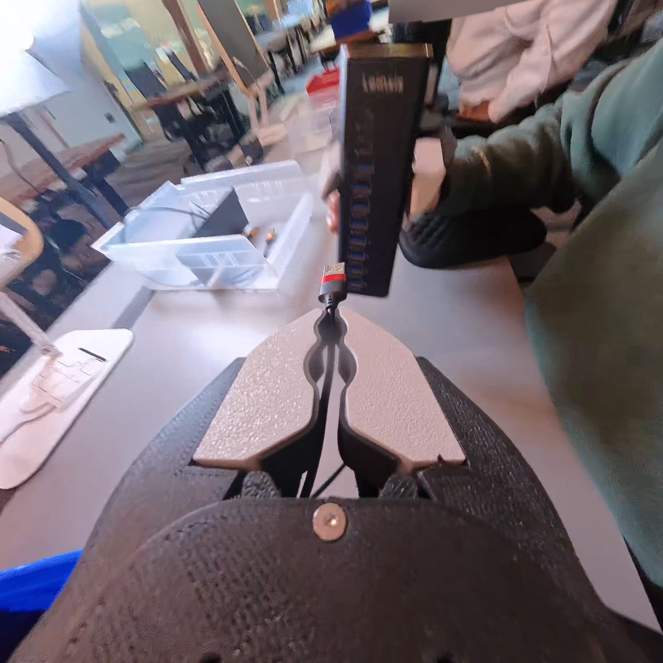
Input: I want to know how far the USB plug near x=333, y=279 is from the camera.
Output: ~147 millimetres
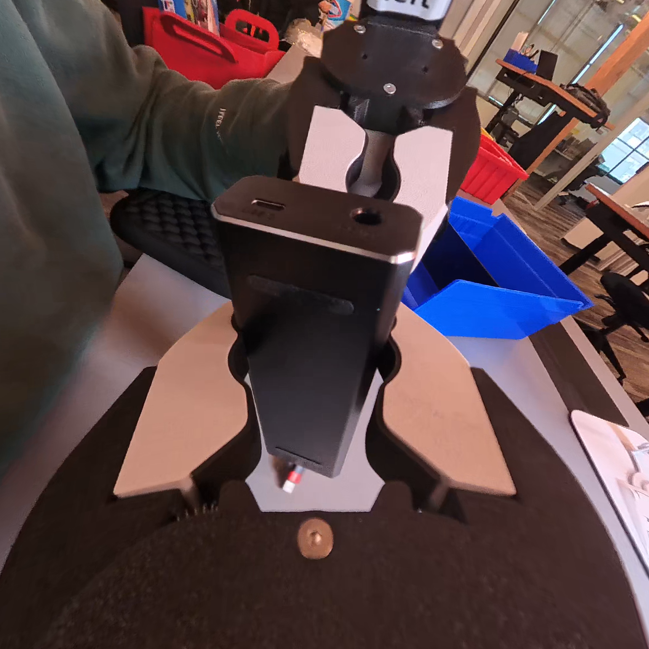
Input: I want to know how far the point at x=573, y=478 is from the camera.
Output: ~64 millimetres
